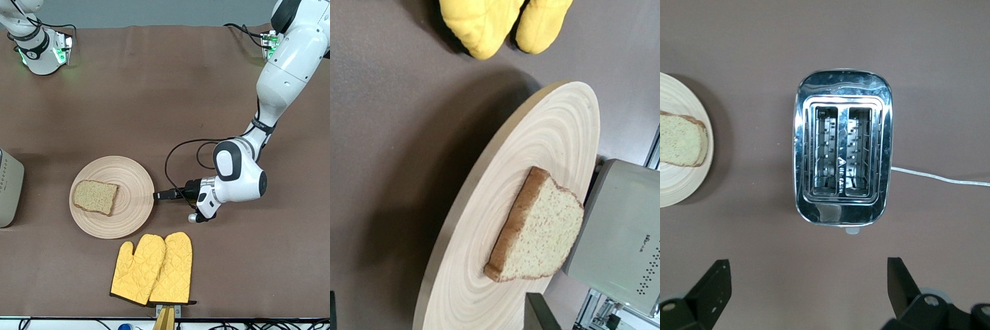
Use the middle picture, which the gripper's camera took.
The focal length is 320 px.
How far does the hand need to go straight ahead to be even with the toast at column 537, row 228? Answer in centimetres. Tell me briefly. Looks like 16.1cm.
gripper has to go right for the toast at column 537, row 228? yes
